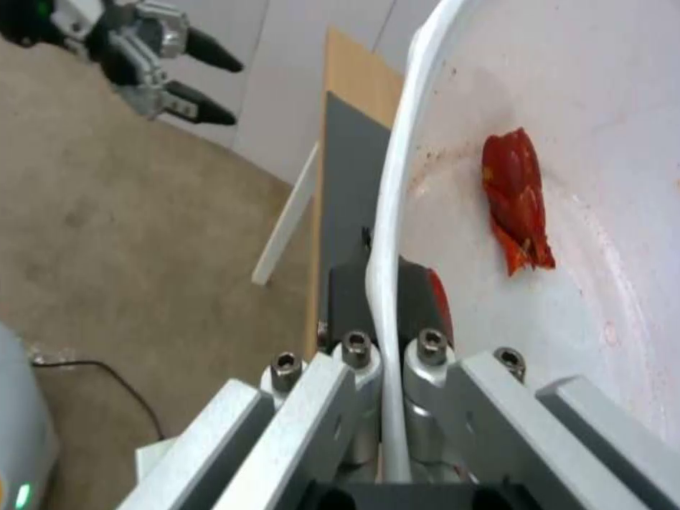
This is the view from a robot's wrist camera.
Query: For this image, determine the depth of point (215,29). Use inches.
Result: 49.3 inches
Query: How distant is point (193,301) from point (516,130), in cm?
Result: 115.3 centimeters
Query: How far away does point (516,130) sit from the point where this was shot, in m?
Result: 0.182 meters
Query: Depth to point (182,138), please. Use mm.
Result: 1468 millimeters
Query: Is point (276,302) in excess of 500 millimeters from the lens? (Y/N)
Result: Y
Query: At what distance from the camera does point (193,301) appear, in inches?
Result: 45.7 inches
